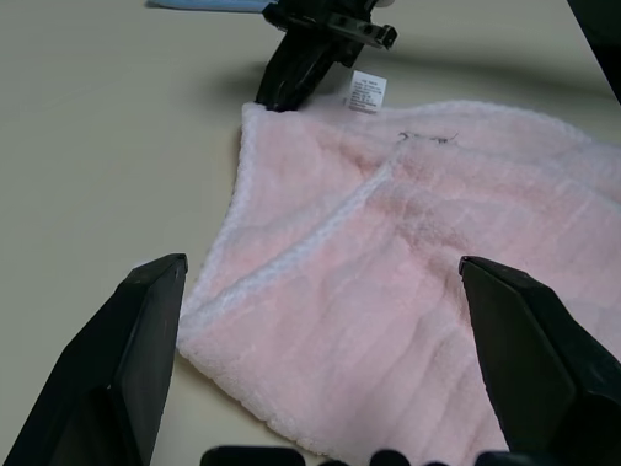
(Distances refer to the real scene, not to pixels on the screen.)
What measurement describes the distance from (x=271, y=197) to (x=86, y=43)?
288 mm

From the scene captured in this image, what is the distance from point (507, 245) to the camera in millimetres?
271

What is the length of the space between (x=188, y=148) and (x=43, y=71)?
17.9 cm

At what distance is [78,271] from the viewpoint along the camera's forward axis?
239mm

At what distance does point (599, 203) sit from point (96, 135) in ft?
1.07

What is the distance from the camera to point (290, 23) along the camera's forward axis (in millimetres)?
333

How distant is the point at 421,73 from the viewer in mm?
414

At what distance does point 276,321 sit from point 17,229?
15.9 centimetres

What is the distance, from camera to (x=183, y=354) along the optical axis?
0.20 meters

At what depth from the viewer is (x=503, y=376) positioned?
0.10 m

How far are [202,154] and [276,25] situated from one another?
0.11 metres

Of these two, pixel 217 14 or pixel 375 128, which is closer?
pixel 375 128

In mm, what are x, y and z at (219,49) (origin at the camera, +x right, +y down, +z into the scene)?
(-82, -166, 432)

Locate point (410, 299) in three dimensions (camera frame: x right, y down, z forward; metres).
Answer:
(0.048, 0.033, 0.241)

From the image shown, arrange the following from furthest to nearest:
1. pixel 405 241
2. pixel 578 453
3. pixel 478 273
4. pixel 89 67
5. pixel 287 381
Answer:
pixel 89 67 → pixel 405 241 → pixel 287 381 → pixel 478 273 → pixel 578 453

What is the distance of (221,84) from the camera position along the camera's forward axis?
0.39m

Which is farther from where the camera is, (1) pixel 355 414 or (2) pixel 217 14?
(2) pixel 217 14

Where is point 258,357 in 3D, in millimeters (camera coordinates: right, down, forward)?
(-22, 52, 202)

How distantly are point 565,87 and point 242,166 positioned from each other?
28.3 centimetres

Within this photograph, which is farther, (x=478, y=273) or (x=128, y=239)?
(x=128, y=239)

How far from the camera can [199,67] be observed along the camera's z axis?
407mm

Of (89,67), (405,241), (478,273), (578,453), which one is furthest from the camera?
(89,67)

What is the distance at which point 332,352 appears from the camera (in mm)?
217
